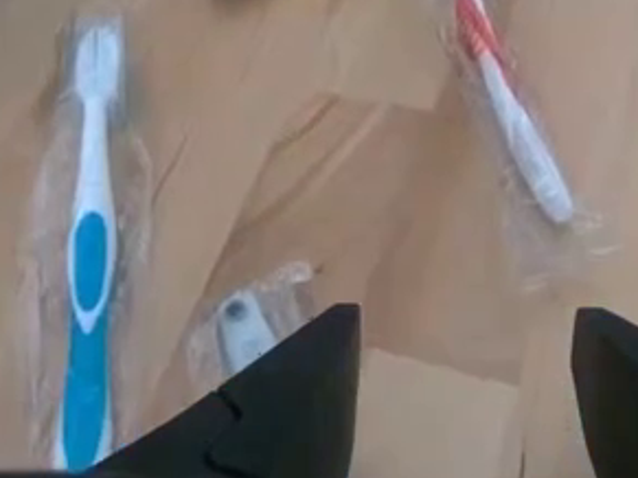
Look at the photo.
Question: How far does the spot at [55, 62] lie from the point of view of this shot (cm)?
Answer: The camera is 27.0 cm from the spot at [55, 62].

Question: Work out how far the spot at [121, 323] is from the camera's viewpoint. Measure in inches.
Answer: 8.3 in.

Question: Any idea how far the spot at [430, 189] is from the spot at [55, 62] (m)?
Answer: It comes to 0.150 m.

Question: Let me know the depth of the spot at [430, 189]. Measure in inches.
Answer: I'd estimate 8.2 in.

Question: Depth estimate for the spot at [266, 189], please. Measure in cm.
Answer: Looks like 22.2 cm.

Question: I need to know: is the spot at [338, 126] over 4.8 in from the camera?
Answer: Yep.

